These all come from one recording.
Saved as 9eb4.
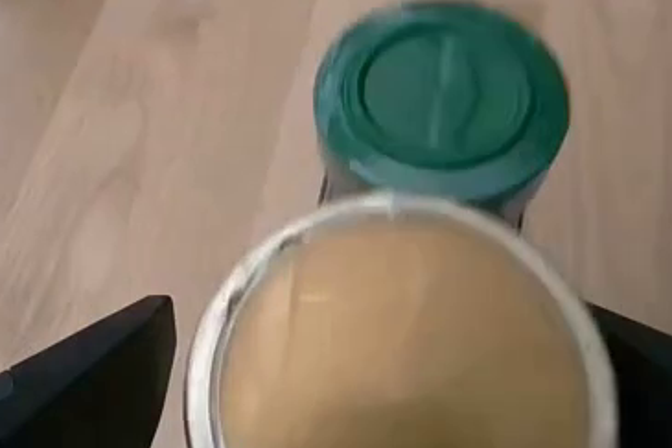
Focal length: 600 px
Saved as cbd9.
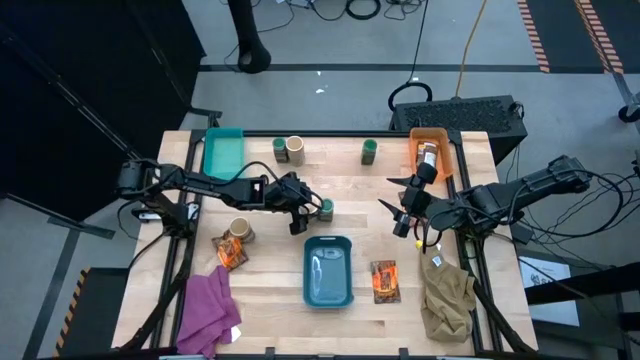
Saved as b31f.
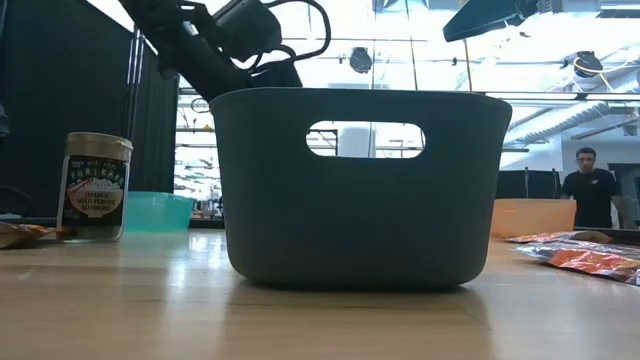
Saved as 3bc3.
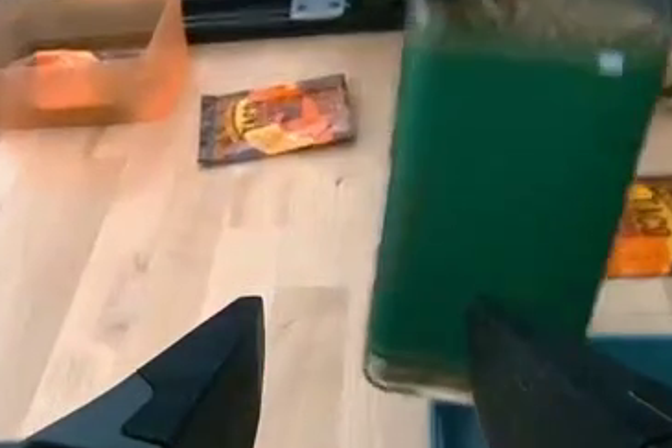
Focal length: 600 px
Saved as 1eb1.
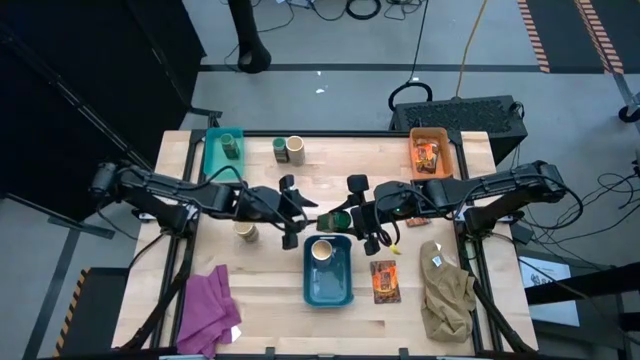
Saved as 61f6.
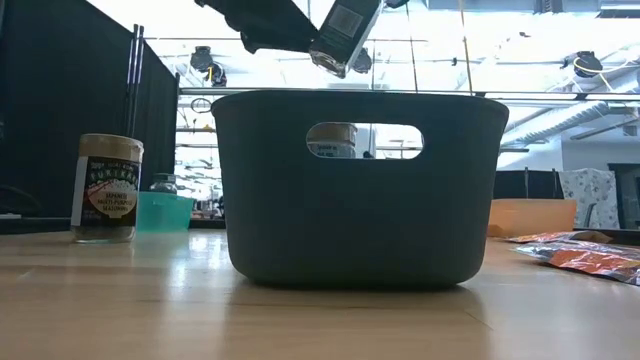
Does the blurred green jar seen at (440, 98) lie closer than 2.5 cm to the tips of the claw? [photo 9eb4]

no

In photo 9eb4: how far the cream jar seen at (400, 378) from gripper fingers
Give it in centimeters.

2.7

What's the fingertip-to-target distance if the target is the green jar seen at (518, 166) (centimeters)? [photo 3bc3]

4.0

